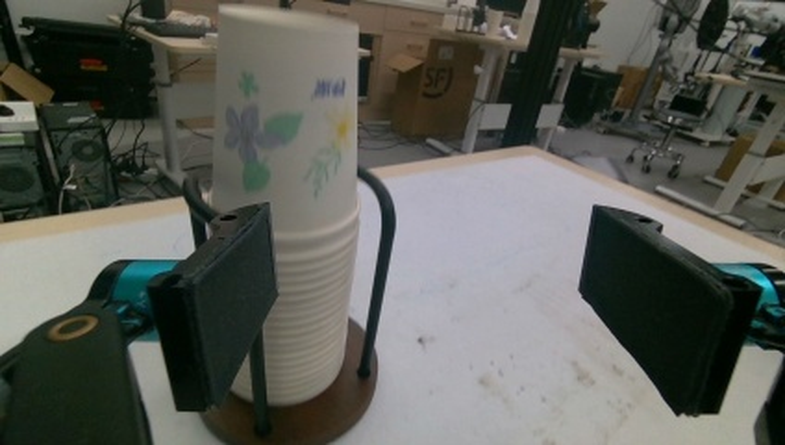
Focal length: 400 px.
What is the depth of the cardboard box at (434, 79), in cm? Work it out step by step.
True span ≈ 62.0 cm
Endpoints: (434, 39), (434, 134)
Span in the image = 134 - 39 = 95 px
Depth = focal length * true span / span in the image = 400 * 62.0 / 95 = 261.1 cm
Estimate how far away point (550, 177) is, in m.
0.65
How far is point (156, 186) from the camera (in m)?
1.71
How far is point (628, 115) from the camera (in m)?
4.37
